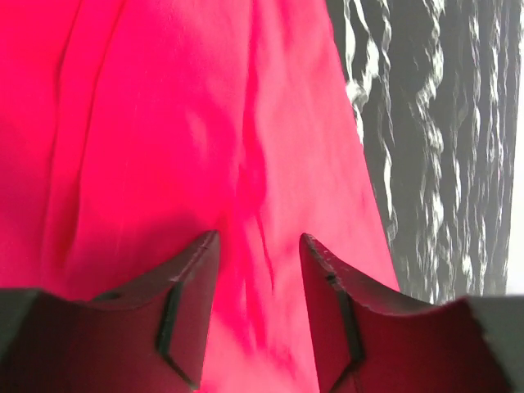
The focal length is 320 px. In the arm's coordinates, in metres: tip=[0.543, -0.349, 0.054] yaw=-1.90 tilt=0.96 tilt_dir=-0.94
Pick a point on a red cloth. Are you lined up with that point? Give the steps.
Red cloth: at (162, 122)
Spot straight below the gripper: (236, 233)
Gap right in the picture ≈ -0.039 m
Gap up in the picture ≈ 0.052 m
Picture right, in the arm's axes = (cos(yaw), sin(yaw)) = (cos(-1.90), sin(-1.90)) = (-0.323, -0.946)
Picture up, in the arm's axes = (-sin(yaw), cos(yaw)) = (0.946, -0.323)
Move = gap right × picture right + gap up × picture up = -0.039 × (-0.323, -0.946) + 0.052 × (0.946, -0.323) = (0.062, 0.020) m
Goal = tip + move = (0.543, -0.349) + (0.062, 0.020) = (0.605, -0.329) m
Distance to move = √(0.062² + 0.020²) = 0.065 m
Lined up (within 0.02 m)? 0.065 ≥ 0.02, so no
